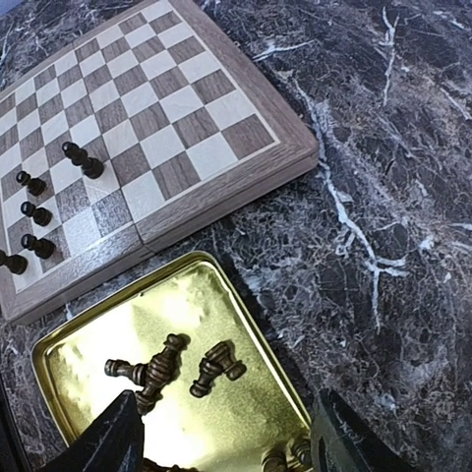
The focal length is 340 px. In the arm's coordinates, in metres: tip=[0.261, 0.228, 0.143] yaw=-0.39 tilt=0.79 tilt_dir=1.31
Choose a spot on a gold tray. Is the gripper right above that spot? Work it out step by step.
Gold tray: pixel (220, 432)
Spot straight below the gripper: (252, 376)
Offset right in the image ≈ -0.022 m
Offset up in the image ≈ -0.041 m
Image right, in the arm's axes = (cos(yaw), sin(yaw)) = (cos(-0.39), sin(-0.39)) = (0.925, -0.380)
Image up, in the arm's axes = (-sin(yaw), cos(yaw)) = (0.380, 0.925)
Move = offset right · image right + offset up · image up = -0.022 · (0.925, -0.380) + (-0.041) · (0.380, 0.925) = (-0.036, -0.030) m
New position = tip + move = (0.261, 0.228) + (-0.036, -0.030) = (0.225, 0.198) m
Distance to move = √((-0.036)² + (-0.030)²) = 0.047 m
Lined up (within 0.02 m)? 0.047 ≥ 0.02, so no
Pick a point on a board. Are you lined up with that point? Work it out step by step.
Board: pixel (194, 137)
Spot straight below the gripper: (252, 376)
Offset right in the image ≈ -0.038 m
Offset up in the image ≈ 0.171 m
Image right, in the arm's axes = (cos(yaw), sin(yaw)) = (cos(-0.39), sin(-0.39)) = (0.925, -0.380)
Image up, in the arm's axes = (-sin(yaw), cos(yaw)) = (0.380, 0.925)
Move = offset right · image right + offset up · image up = -0.038 · (0.925, -0.380) + 0.171 · (0.380, 0.925) = (0.030, 0.173) m
New position = tip + move = (0.261, 0.228) + (0.030, 0.173) = (0.291, 0.401) m
Distance to move = √(0.030² + 0.173²) = 0.176 m
Lined up (within 0.02 m)? 0.176 ≥ 0.02, so no
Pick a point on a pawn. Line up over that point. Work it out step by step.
Pawn: pixel (15, 263)
Spot straight below the gripper: (252, 376)
Offset right in the image ≈ -0.186 m
Offset up in the image ≈ 0.076 m
Image right, in the arm's axes = (cos(yaw), sin(yaw)) = (cos(-0.39), sin(-0.39)) = (0.925, -0.380)
Image up, in the arm's axes = (-sin(yaw), cos(yaw)) = (0.380, 0.925)
Move = offset right · image right + offset up · image up = -0.186 · (0.925, -0.380) + 0.076 · (0.380, 0.925) = (-0.143, 0.141) m
New position = tip + move = (0.261, 0.228) + (-0.143, 0.141) = (0.118, 0.369) m
Distance to move = √((-0.143)² + 0.141²) = 0.201 m
Already lined up (within 0.02 m)? 0.201 ≥ 0.02, so no
